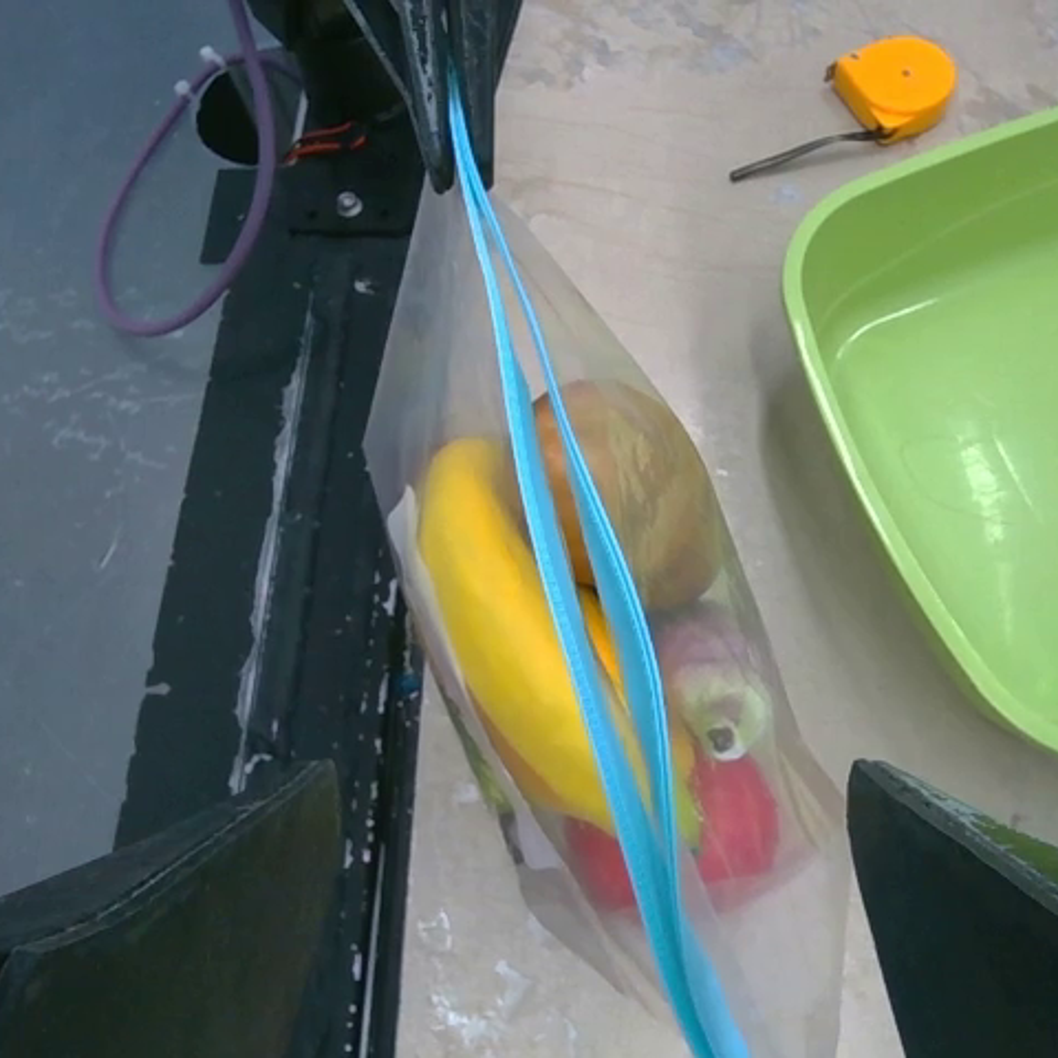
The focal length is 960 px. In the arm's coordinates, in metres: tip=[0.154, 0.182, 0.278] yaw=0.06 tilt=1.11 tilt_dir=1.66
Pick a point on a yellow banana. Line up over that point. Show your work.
Yellow banana: at (481, 567)
Where the gripper would land: (629, 864)
Error right in the image ≈ -0.033 m
Error up in the image ≈ 0.064 m
Image right, in the arm's axes = (cos(yaw), sin(yaw)) = (cos(0.06), sin(0.06)) = (0.998, 0.060)
Image up, in the arm's axes = (-sin(yaw), cos(yaw)) = (-0.060, 0.998)
Move = error right × image right + error up × image up = -0.033 × (0.998, 0.060) + 0.064 × (-0.060, 0.998) = (-0.037, 0.062) m
Target = tip + move = (0.154, 0.182) + (-0.037, 0.062) = (0.117, 0.244) m
Distance to move = √((-0.037)² + 0.062²) = 0.072 m
Lined up before the move (within 0.02 m)? 0.072 ≥ 0.02, so no
